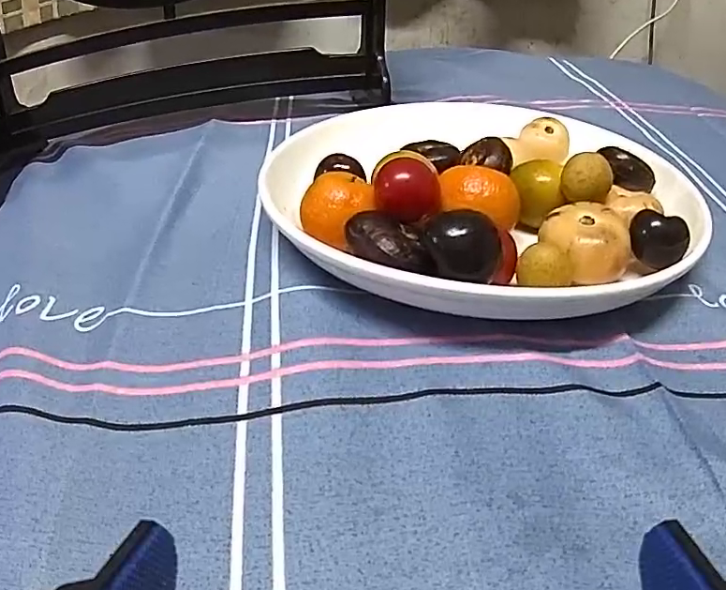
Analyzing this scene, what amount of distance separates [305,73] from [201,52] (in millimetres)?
705

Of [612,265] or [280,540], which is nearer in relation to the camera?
[280,540]

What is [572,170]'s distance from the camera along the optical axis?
0.270 meters

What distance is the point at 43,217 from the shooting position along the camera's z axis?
0.361m

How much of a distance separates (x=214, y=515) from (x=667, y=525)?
0.139 metres

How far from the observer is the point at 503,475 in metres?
0.184

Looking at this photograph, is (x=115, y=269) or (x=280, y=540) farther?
(x=115, y=269)

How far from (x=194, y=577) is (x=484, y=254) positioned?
157 millimetres

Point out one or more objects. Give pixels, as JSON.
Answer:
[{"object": "fruit plate", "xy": [303, 234]}]

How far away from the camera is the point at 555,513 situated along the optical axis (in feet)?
0.558

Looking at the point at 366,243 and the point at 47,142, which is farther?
the point at 47,142

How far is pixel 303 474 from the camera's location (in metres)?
0.188

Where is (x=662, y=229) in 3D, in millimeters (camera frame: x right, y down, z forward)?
(142, -34, 248)

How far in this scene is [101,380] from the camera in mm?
227

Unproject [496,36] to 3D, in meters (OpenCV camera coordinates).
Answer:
(0.261, -0.533, 1.070)

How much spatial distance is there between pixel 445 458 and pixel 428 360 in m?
0.050

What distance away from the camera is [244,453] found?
7.75 inches

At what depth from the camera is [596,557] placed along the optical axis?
6.10 inches
